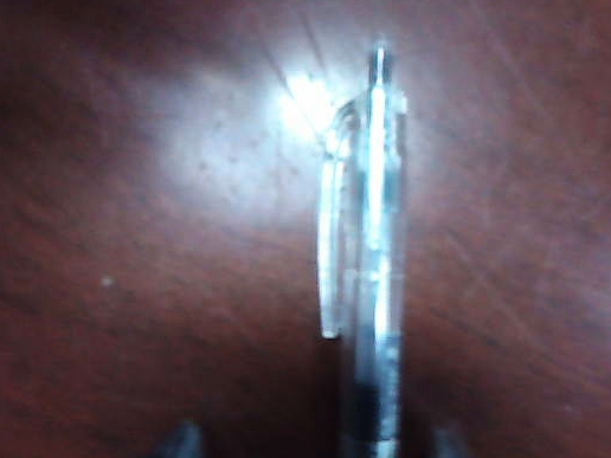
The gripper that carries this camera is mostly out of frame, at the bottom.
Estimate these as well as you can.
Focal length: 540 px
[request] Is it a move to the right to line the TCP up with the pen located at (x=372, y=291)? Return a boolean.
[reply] true
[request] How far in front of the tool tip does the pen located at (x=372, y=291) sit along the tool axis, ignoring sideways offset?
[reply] about 0.8 in
